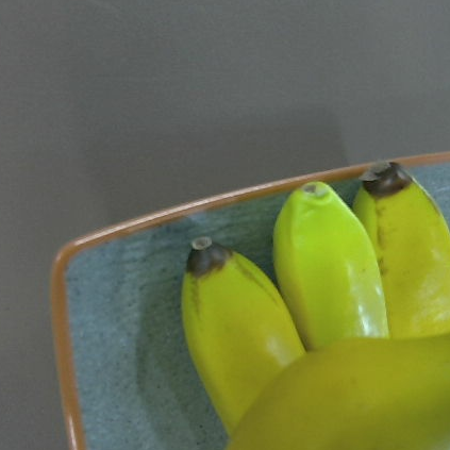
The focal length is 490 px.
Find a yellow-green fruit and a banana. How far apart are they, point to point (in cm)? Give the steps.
Yellow-green fruit: pixel (322, 251), depth ≈ 15.9 cm
Banana: pixel (243, 338), depth ≈ 15.1 cm
Offset in the image plane ≈ 3.7 cm
Depth offset = 15.9 − 15.1 = 0.8 cm
Distance = √(offset in the image plane² + depth offset²) = √(3.7² + 0.8²) = 3.8 cm
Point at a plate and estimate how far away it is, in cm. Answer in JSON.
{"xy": [144, 426], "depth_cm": 16.5}
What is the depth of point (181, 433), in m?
0.180
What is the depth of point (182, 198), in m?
0.219
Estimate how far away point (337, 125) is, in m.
0.260
